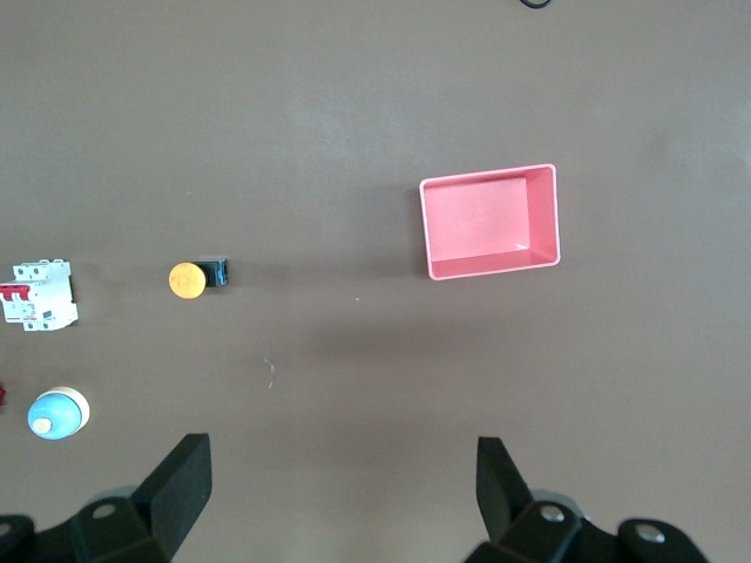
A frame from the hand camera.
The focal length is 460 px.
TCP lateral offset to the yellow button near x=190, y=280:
18.6 centimetres to the left.
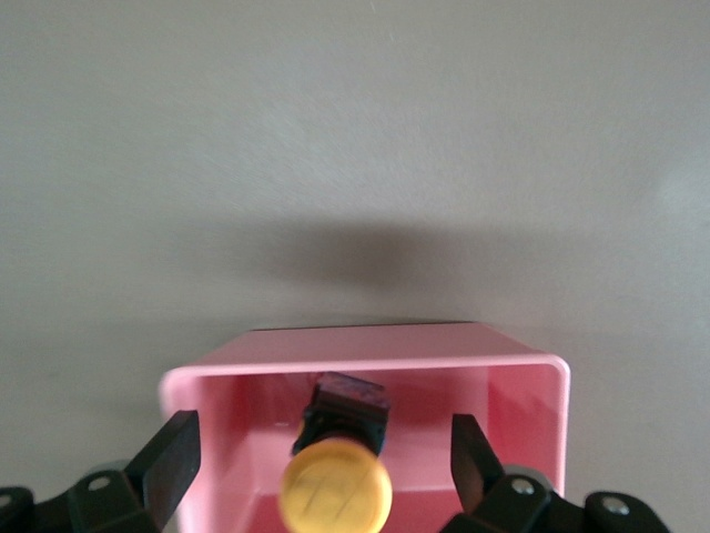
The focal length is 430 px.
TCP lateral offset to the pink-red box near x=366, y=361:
1.4 centimetres to the right.
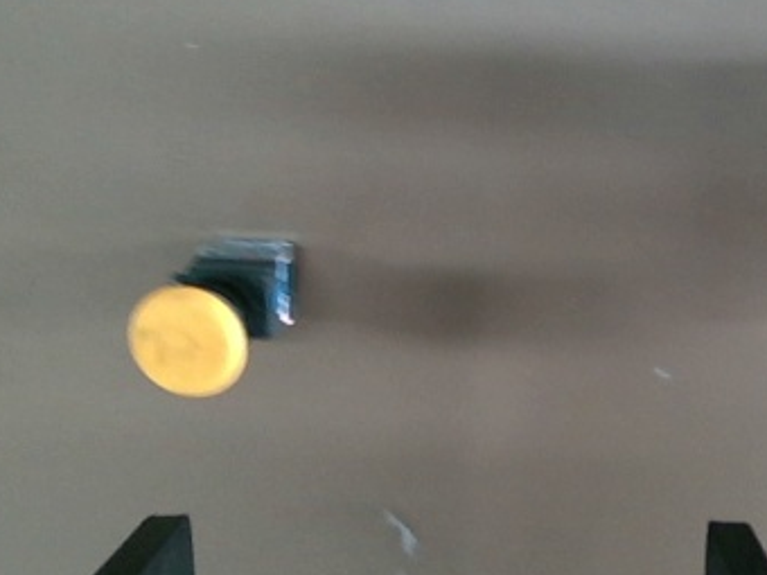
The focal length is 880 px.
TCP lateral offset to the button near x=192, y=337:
9.6 centimetres to the left.
